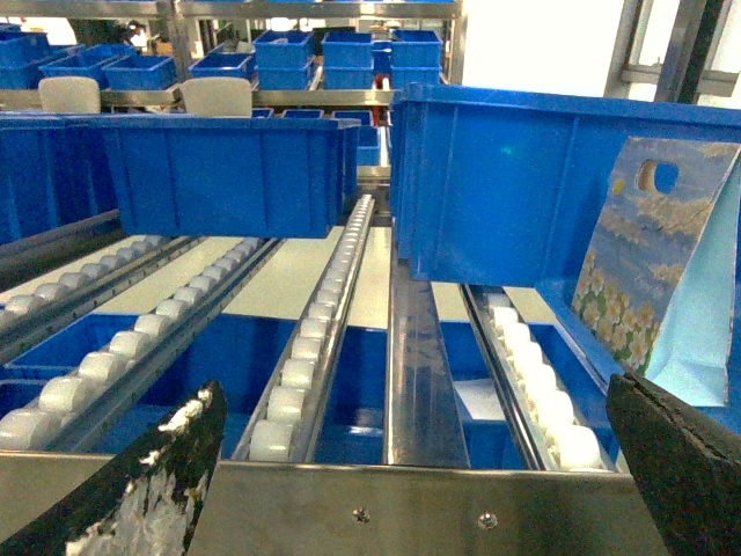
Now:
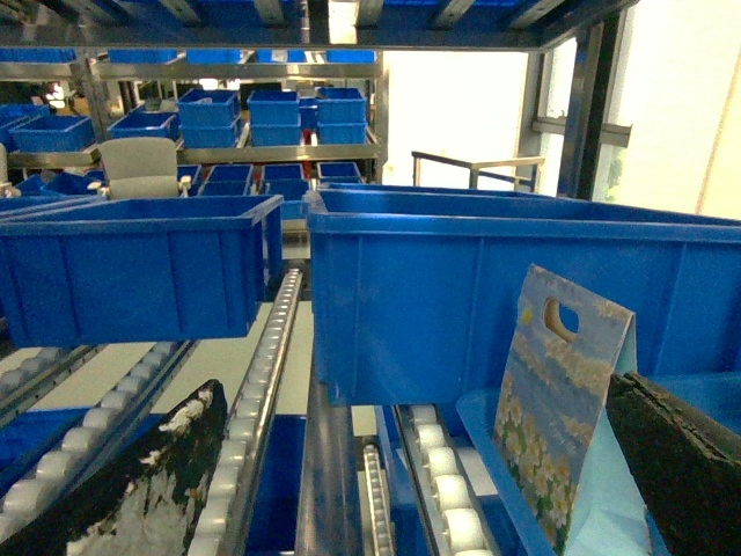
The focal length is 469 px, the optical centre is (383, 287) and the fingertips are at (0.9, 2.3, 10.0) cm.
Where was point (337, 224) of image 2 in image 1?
[435, 93]
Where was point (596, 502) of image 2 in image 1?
[678, 347]
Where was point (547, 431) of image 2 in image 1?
[631, 286]
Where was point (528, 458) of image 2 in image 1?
[607, 319]
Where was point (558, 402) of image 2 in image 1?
[647, 255]
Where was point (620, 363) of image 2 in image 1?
[722, 196]
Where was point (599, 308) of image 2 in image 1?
[703, 151]
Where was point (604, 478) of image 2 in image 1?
[690, 321]
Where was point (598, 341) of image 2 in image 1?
[699, 182]
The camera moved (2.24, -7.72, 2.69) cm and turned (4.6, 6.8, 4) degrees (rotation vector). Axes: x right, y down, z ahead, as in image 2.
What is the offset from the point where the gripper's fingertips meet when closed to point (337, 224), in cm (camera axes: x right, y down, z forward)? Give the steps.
In image 1: (435, 93)
Lens distortion: small
Corrected for the turn = (435, 93) rotated by (-4.6, -6.8, -4) degrees = (367, 135)
Disparity in y = 135 - 224 = -89 px
Pixels from centre = 135 - 287 = -152 px
Depth = (focal length × move down - pixels from centre × move ahead) / disparity = (469 × (-7.72) - (-152) × 2.69) / (-89) = (-3620.68 - (-408.88)) / (-89) = -3211.8 / (-89) = 36.1 cm
Right of the camera = (x - centre x) × depth / focal length = (337 - 383) × 36.1 / 469 = -3.5 cm
Down from the camera = (y - centre y) × depth / focal length = (224 - 287) × 36.1 / 469 = -4.8 cm
Offset = (right, down, depth) - fingertips = (-3.5, -4.8, 36.1) - (0.9, 2.3, 10.0) = (-4.4, -7.1, 26.1) cm
Between the fingers? no
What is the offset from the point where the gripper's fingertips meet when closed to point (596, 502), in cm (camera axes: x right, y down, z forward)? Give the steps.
In image 1: (678, 347)
Lens distortion: small
Corrected for the turn = (678, 347) rotated by (-4.6, -6.8, -4) degrees = (613, 363)
Disparity in y = 363 - 502 = -139 px
Pixels from centre = 363 - 287 = 76 px
Depth = (focal length × move down - pixels from centre × move ahead) / disparity = (469 × (-7.72) - 76 × 2.69) / (-139) = (-3620.68 - 204.44) / (-139) = -3825.12 / (-139) = 27.5 cm
Right of the camera = (x - centre x) × depth / focal length = (596 - 383) × 27.5 / 469 = 12.5 cm
Down from the camera = (y - centre y) × depth / focal length = (502 - 287) × 27.5 / 469 = 12.6 cm
Offset = (right, down, depth) - fingertips = (12.5, 12.6, 27.5) - (0.9, 2.3, 10.0) = (11.6, 10.3, 17.5) cm
Between the fingers? no
